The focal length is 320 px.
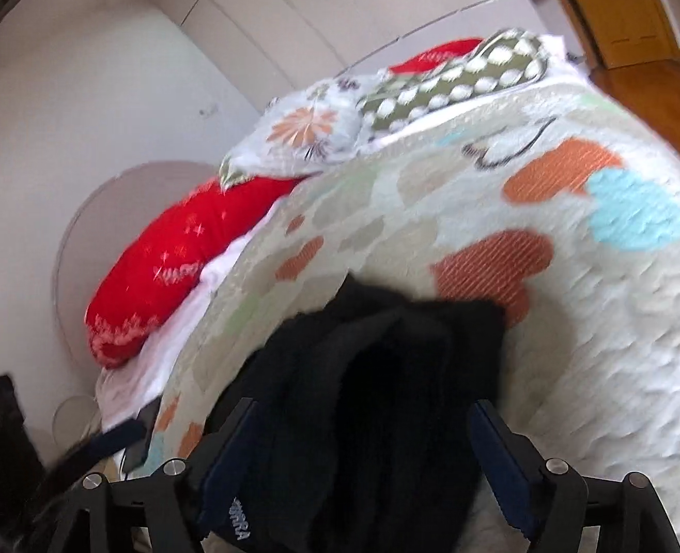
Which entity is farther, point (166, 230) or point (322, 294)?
point (166, 230)

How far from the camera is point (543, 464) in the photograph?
0.197 feet

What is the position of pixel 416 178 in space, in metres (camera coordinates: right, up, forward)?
(0.097, 0.128, 0.390)

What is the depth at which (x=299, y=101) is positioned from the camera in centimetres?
80.1

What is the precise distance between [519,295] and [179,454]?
39.5cm

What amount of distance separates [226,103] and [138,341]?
2.07m

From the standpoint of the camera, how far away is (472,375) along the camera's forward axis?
0.15 meters

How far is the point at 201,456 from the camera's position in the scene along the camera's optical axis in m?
0.07

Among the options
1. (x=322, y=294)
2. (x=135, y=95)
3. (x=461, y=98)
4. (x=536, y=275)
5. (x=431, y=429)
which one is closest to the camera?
(x=431, y=429)

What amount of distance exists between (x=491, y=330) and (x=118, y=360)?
117.3 cm

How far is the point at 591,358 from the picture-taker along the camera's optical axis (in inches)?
4.73

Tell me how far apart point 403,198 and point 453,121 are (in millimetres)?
234

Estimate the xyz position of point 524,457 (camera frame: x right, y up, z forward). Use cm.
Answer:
(5.0, -4.8, 6.5)

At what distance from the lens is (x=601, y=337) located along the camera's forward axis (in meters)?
0.12

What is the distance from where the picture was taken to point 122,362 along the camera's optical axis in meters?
0.94

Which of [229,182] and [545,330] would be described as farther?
[229,182]

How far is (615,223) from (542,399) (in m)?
0.13

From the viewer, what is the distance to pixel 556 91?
0.33 meters

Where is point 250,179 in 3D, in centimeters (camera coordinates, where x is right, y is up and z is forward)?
(-24.5, 27.1, 82.6)

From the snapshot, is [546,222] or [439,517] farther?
[546,222]

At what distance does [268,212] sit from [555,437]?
822 millimetres

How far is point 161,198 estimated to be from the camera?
169.1 cm

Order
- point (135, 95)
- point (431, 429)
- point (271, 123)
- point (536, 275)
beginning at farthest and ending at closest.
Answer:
1. point (135, 95)
2. point (271, 123)
3. point (536, 275)
4. point (431, 429)
